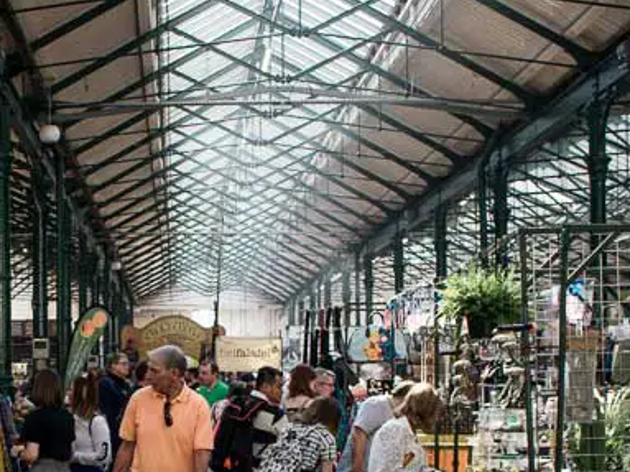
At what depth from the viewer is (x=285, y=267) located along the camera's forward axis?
166 feet

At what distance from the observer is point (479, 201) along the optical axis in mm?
21435

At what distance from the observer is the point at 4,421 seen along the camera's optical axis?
989 centimetres

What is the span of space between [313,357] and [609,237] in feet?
37.7

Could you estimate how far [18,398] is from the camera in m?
16.1

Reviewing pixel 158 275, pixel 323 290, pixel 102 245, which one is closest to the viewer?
pixel 102 245

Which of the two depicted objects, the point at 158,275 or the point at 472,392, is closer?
the point at 472,392

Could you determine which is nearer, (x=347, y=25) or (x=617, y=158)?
(x=347, y=25)

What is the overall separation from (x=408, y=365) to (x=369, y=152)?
11225mm

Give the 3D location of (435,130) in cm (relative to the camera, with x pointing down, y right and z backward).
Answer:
(-174, 198, -2254)

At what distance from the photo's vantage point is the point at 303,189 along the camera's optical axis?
31.9m

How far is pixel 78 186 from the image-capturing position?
27.4m

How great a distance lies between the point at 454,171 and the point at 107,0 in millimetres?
10732

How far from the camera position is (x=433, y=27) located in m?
17.4

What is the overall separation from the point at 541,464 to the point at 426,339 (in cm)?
524

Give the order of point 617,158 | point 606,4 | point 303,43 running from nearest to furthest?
point 606,4, point 303,43, point 617,158

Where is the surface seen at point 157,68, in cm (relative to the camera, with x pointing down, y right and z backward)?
(-244, -230, -1991)

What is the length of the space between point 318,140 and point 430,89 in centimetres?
667

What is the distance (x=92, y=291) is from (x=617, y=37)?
2244 centimetres

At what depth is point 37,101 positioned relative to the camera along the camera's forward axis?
18.4 meters

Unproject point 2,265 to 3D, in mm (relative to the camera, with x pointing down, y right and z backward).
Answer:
(315, -3311, -14469)

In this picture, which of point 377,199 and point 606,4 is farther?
point 377,199

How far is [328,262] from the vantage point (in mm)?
43241
